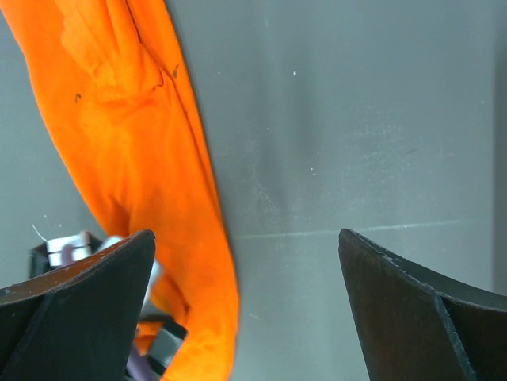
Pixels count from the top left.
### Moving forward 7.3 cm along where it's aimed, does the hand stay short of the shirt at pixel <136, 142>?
yes

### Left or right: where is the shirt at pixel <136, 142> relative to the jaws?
The answer is left.

